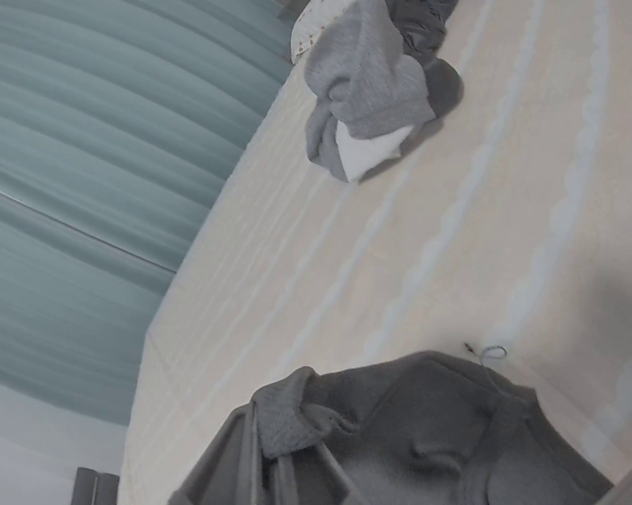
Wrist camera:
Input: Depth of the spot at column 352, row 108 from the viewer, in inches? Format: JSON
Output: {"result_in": 9.9}
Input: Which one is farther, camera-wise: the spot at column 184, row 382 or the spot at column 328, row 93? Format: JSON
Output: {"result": "spot at column 184, row 382"}
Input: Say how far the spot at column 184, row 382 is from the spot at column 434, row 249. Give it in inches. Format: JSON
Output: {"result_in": 21.1}
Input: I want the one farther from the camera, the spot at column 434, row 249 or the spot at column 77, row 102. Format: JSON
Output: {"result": "spot at column 77, row 102"}
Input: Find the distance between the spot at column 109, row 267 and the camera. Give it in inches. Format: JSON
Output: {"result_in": 49.5}
